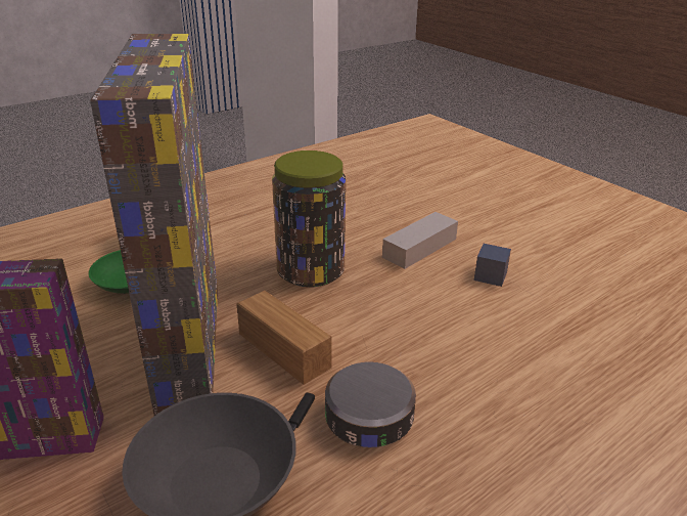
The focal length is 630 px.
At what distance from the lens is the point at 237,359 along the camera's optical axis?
0.676 meters

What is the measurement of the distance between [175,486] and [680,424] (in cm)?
47.2

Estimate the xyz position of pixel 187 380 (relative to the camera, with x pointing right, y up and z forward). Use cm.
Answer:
(-14.3, -11.3, 58.8)

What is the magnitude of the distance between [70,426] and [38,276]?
14.3 centimetres

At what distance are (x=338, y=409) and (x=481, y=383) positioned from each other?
0.545 ft

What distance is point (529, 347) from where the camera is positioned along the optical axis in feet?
2.283

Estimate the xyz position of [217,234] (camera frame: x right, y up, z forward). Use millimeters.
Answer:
(-179, 33, 905)

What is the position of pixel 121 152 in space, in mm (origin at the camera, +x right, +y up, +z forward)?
(-162, 77, 468)

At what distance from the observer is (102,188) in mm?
2723

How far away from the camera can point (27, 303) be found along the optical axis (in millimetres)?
482

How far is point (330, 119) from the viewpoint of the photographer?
215.4 cm

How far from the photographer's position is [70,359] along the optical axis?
51.9 centimetres

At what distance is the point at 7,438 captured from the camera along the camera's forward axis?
0.550 meters

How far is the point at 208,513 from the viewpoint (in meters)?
0.511

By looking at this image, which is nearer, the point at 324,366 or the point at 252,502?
the point at 252,502

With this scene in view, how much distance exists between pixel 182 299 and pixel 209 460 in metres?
0.143

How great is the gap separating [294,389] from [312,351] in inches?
1.73

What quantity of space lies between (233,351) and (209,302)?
2.66 inches

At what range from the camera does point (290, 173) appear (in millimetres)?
720
